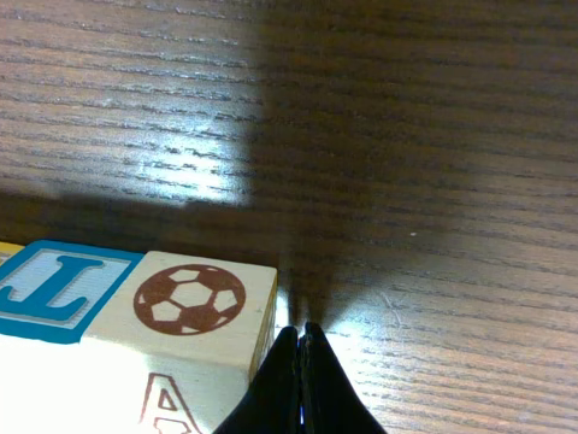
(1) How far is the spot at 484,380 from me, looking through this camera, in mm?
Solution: Approximately 100mm.
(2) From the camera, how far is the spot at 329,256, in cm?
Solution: Estimated at 8.9cm.
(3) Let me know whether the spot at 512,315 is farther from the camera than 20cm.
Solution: nope
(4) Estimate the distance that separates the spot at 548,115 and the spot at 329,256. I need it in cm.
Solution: Around 5.1cm.
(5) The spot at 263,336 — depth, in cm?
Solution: Its depth is about 7.9cm.
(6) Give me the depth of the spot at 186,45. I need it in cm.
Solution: 7.2cm from the camera.
